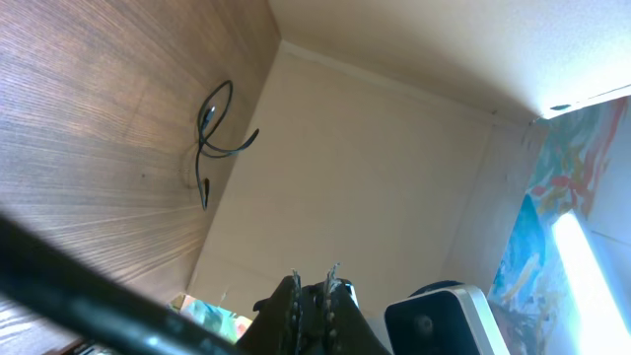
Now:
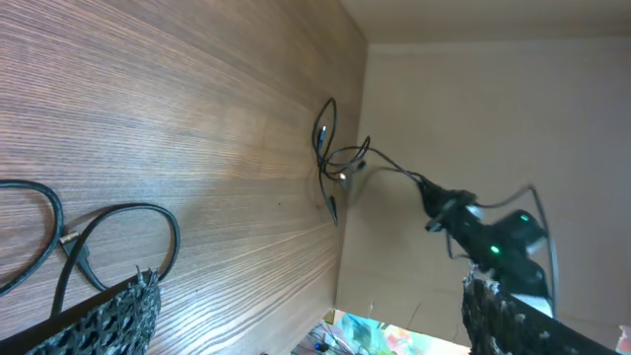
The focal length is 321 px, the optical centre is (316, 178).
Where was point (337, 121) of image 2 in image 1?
[230, 106]
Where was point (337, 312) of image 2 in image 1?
[188, 297]
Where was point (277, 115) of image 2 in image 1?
[162, 80]
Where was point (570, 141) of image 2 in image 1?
[422, 177]
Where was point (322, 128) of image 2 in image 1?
[211, 108]
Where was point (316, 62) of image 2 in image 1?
[221, 39]
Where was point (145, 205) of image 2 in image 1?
out of view
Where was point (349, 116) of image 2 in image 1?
[244, 104]
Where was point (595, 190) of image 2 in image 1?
[429, 221]
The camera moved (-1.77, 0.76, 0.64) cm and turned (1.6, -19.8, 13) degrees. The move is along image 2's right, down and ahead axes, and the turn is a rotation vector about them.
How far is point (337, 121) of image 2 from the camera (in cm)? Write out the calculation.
In image 1: (230, 106)
Lens distortion: small
With the camera's turn undone = (230, 106) rotated by (-1.6, 19.8, -13) degrees = (330, 126)
Shift in x = 330 - 337 = -7 px, too small to triangulate
Estimated depth ≈ 77.3 cm
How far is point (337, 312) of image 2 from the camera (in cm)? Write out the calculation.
In image 1: (188, 297)
Lens distortion: small
With the camera's turn undone = (188, 297) rotated by (-1.6, 19.8, -13) degrees = (332, 312)
Shift in x = 332 - 337 = -5 px, too small to triangulate
Estimated depth ≈ 97.4 cm
